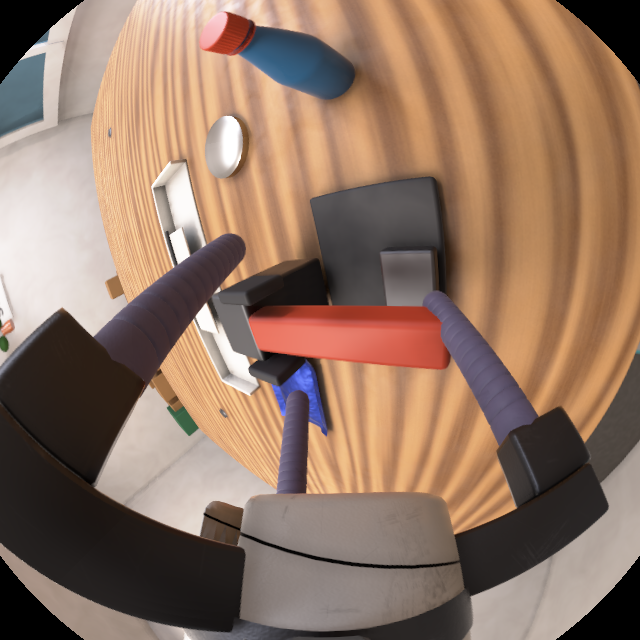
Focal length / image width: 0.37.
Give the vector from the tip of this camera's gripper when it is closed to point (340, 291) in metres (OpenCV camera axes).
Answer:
(0.019, -0.030, 0.102)

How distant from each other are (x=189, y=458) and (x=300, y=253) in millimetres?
3582

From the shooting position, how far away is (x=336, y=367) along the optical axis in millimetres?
325

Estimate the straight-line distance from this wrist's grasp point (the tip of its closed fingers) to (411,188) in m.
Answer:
0.124

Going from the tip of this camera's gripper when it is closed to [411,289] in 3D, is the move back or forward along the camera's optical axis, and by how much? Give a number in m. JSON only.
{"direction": "forward", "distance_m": 0.037}

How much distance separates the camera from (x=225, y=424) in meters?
0.943

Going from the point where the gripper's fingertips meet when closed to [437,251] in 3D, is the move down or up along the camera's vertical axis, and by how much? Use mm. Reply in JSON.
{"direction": "up", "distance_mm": 55}

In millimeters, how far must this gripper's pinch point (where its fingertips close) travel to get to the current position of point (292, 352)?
35

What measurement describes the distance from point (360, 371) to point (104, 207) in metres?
1.547

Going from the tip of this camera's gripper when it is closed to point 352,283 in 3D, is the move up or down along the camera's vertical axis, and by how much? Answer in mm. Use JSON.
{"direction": "up", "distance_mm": 37}

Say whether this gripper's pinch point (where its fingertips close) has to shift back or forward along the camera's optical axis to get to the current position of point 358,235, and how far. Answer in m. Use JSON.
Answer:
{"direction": "forward", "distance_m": 0.061}

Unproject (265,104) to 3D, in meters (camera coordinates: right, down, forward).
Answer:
(-0.062, -0.244, 0.189)

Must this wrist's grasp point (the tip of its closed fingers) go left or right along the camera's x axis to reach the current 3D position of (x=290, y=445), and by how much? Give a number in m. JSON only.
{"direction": "left", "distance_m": 0.020}

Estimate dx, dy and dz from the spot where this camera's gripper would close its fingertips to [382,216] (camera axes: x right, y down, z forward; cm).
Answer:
(5.0, -8.7, 4.0)

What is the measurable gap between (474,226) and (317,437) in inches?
18.54

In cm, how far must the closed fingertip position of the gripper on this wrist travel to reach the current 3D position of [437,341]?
6.6

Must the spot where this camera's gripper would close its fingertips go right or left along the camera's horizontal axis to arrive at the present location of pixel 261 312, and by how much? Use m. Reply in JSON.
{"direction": "left", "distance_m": 0.044}

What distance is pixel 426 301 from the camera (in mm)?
122

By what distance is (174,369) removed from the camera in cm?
107.9

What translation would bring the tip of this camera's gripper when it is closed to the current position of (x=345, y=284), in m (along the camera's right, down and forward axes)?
(0.023, -0.036, 0.094)
